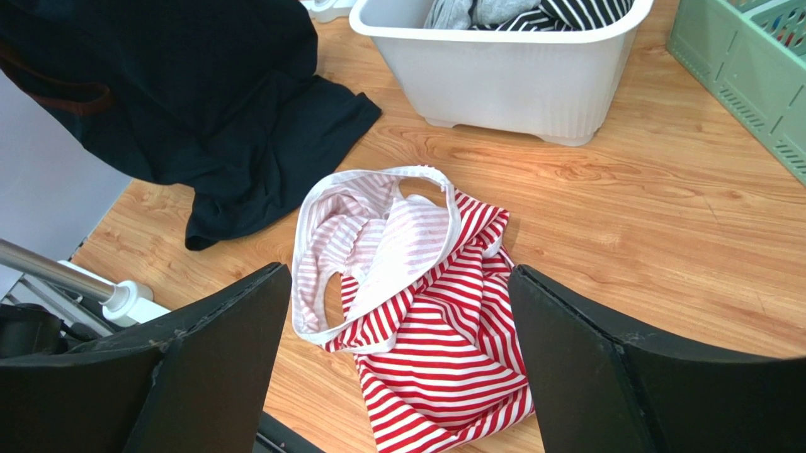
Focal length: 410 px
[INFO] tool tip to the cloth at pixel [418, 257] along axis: 12.8cm
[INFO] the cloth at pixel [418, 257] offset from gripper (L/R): 1.9cm right
